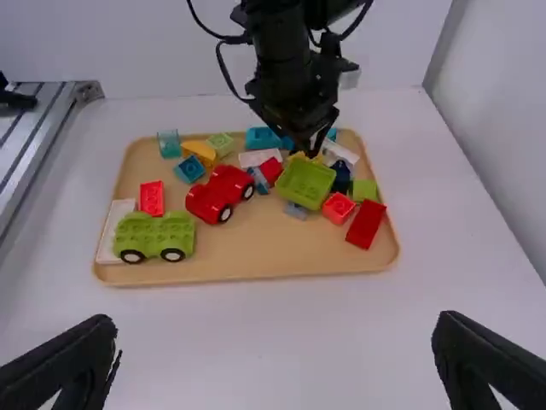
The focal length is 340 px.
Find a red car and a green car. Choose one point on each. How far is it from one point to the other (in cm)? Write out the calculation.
Red car: at (218, 194), depth: about 44.9 cm
Green car: at (155, 237), depth: about 41.1 cm
Gap across the image: about 9.1 cm
Depth gap = 44.9 - 41.1 = 3.8 cm
Distance = sqrt(gap across the image^2 + depth gap^2) = sqrt(9.1^2 + 3.8^2) = 9.9 cm
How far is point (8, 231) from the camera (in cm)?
43.8
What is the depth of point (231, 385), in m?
0.332
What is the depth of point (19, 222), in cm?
45.3
